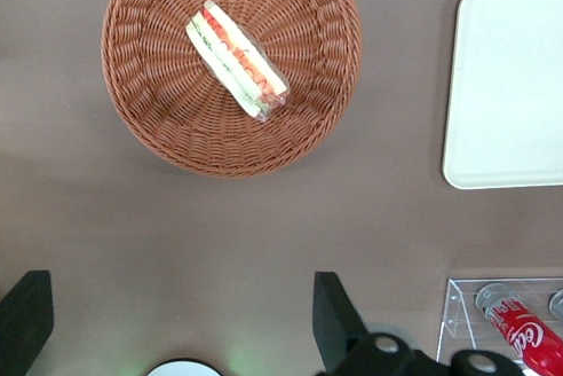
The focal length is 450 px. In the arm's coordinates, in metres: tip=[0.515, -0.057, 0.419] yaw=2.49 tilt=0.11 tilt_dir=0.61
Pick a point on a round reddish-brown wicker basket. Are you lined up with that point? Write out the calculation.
Round reddish-brown wicker basket: pixel (151, 102)
Where the gripper would land: (218, 89)
Offset right in the image ~ -0.084 m
Offset up in the image ~ -0.015 m
Image right, in the arm's axes = (cos(yaw), sin(yaw)) = (cos(2.49), sin(2.49)) = (-0.795, 0.606)
Image up, in the arm's axes = (-sin(yaw), cos(yaw)) = (-0.606, -0.795)
Move = offset right * image right + offset up * image up = -0.084 * (-0.795, 0.606) + (-0.015) * (-0.606, -0.795) = (0.076, -0.039) m
Target = tip + move = (0.515, -0.057) + (0.076, -0.039) = (0.591, -0.096) m
Distance to move = sqrt(0.076**2 + (-0.039)**2) = 0.085 m
Lined up (within 0.02 m)? 0.085 >= 0.02, so no
